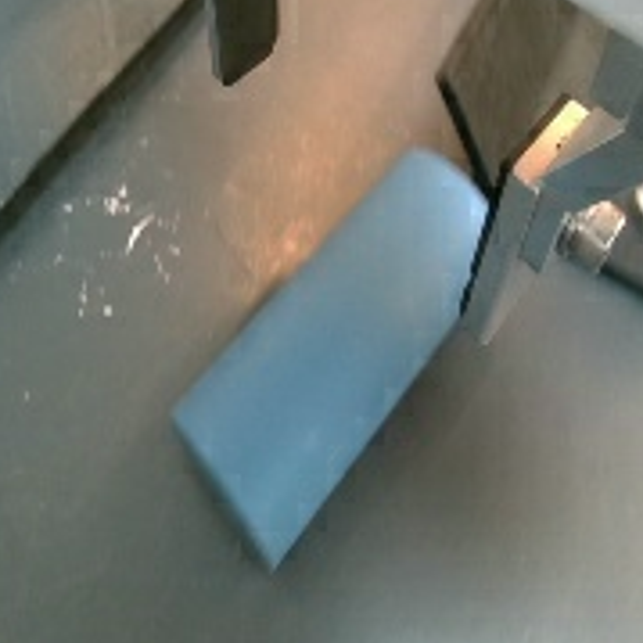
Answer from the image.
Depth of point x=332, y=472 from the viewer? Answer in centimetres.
Roughly 14.6 cm.
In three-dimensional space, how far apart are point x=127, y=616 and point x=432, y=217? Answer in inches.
Close to 4.7 in.
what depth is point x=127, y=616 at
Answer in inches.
The depth is 5.9 in.
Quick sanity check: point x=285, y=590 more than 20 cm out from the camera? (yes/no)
no
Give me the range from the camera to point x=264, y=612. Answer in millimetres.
151 mm from the camera.
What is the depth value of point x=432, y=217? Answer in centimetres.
It's roughly 16.7 cm from the lens.
